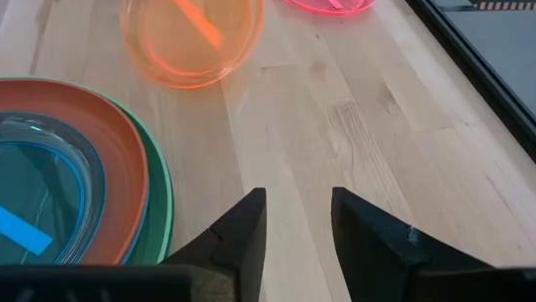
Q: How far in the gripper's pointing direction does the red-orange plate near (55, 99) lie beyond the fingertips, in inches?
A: 5.6
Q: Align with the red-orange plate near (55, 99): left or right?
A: left
